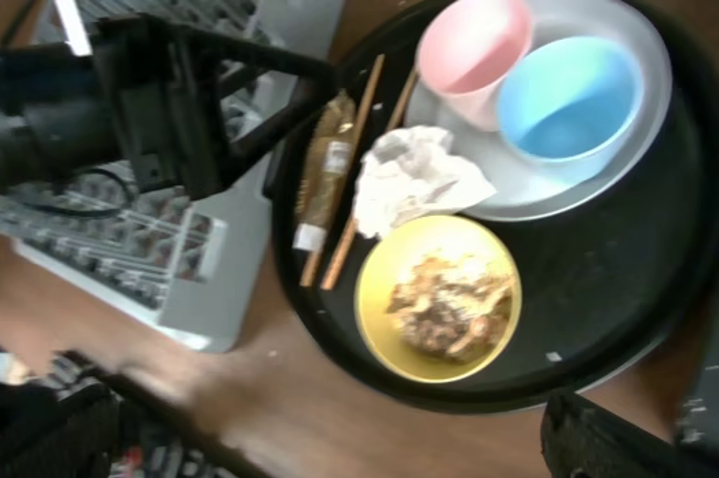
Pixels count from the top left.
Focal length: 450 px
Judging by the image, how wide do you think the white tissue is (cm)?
9.2 cm.
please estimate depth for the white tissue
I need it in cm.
33.8 cm.
